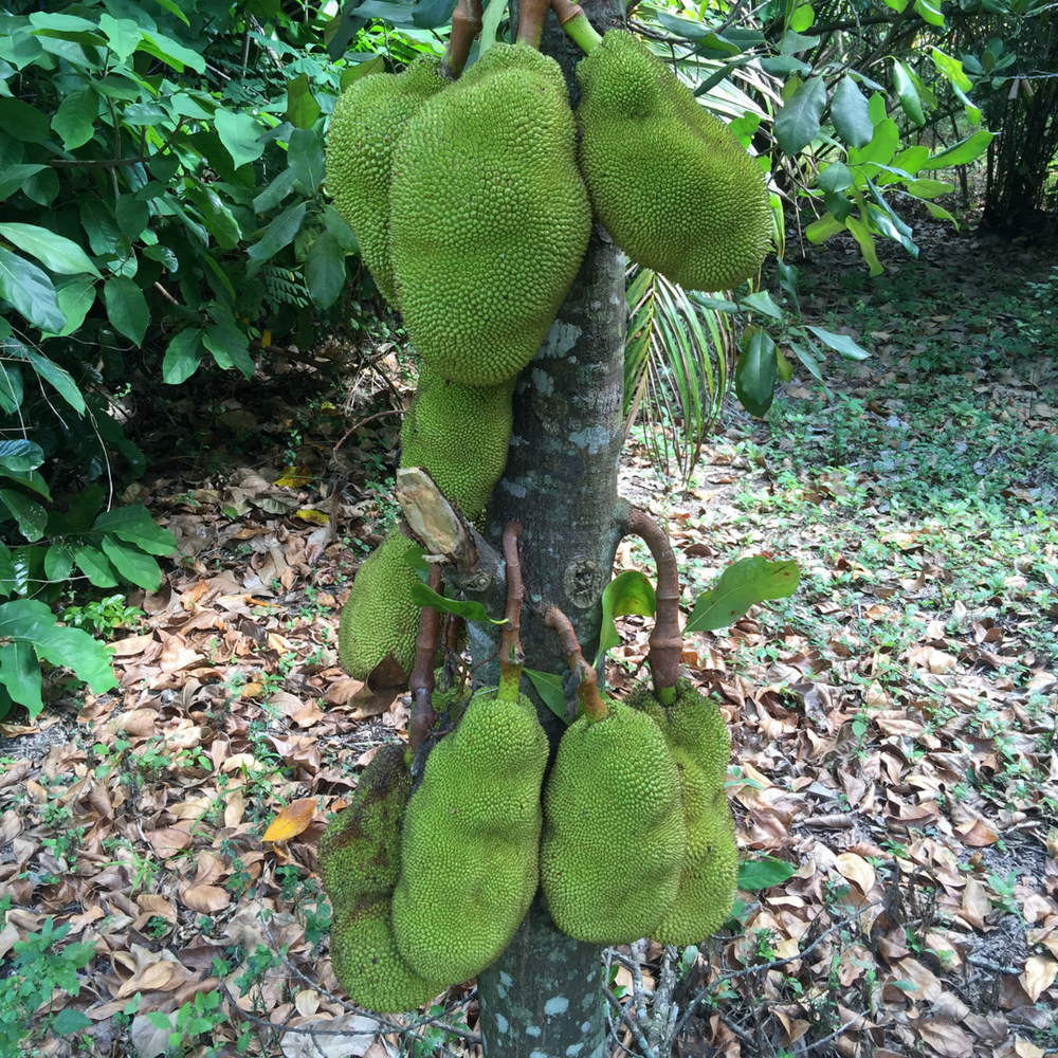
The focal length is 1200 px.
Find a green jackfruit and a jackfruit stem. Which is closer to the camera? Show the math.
Green jackfruit: at (489, 216), depth ≈ 117.0 cm
Jackfruit stem: at (664, 608), depth ≈ 149.5 cm
Comparison: 117.0 < 149.5
Answer: green jackfruit
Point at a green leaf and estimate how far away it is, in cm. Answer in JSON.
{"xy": [743, 591], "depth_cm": 146.8}
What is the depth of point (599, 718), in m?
1.407
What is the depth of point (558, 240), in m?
1.187
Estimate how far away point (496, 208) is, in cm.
116.8
